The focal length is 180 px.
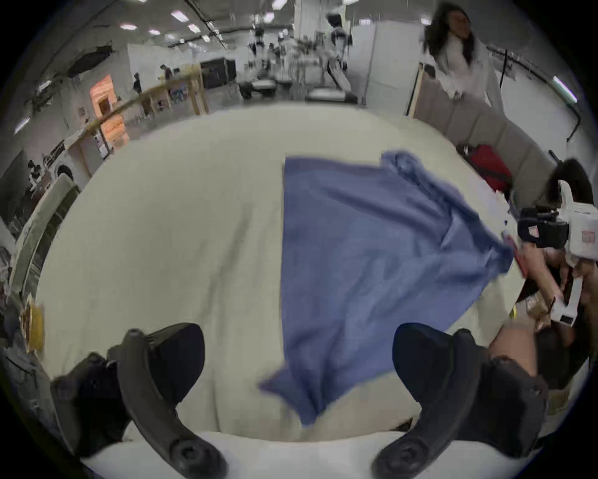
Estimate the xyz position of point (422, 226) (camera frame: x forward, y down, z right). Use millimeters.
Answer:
(263, -24, 217)

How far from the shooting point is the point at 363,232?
25.5 centimetres

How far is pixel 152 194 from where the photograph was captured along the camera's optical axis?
305 mm

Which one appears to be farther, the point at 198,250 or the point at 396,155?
the point at 396,155

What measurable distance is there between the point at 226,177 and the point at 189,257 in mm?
190

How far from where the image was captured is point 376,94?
85.28 inches

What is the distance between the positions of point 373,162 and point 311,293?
1.208 feet

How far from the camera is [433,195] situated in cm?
30.4

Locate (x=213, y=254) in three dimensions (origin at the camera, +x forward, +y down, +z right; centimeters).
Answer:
(22.3, 1.9, -11.7)

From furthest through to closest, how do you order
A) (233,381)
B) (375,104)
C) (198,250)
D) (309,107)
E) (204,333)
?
(375,104), (309,107), (198,250), (204,333), (233,381)

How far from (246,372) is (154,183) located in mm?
458

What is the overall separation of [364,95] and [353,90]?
1.278 feet

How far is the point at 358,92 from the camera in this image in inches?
98.40

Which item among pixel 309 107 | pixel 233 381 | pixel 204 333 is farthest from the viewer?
pixel 309 107

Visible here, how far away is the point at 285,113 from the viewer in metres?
0.629

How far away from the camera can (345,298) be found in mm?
196

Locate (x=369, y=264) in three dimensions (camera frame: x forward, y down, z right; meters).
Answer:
(0.224, 0.032, 0.094)

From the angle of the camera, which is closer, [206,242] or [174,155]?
[206,242]

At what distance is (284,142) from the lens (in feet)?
1.415

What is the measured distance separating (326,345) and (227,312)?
114 mm

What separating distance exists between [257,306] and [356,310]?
113 millimetres

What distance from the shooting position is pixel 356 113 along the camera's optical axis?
720 mm

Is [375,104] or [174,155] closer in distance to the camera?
[174,155]
